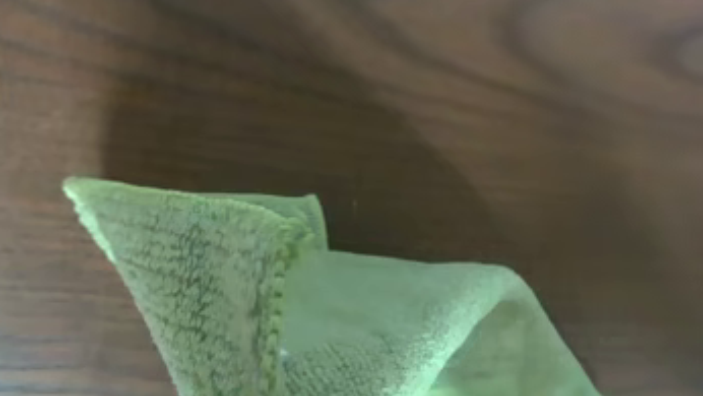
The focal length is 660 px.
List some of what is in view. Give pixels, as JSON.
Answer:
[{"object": "cloth", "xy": [387, 354]}]

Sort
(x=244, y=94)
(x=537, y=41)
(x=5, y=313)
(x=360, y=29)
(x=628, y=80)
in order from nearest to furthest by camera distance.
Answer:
(x=5, y=313) < (x=244, y=94) < (x=360, y=29) < (x=537, y=41) < (x=628, y=80)

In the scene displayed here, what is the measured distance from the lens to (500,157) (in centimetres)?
36.3

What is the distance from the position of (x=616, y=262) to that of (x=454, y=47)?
155 millimetres

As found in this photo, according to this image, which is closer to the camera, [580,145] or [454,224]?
[454,224]

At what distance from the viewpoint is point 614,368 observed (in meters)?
0.39

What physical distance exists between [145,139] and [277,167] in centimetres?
6.3

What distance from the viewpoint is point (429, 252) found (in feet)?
1.13

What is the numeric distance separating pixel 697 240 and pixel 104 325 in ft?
1.13

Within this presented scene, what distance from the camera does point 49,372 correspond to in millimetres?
264

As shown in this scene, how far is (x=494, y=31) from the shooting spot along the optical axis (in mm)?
364

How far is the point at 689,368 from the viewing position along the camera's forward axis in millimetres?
415

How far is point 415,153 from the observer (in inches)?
13.44

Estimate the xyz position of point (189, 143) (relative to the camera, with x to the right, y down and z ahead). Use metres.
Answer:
(-0.073, -0.025, 0.293)

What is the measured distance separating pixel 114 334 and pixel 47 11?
0.14 metres

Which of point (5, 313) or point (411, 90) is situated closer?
point (5, 313)

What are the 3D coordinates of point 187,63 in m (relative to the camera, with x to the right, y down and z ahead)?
(-0.075, -0.061, 0.293)

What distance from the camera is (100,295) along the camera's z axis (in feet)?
0.90
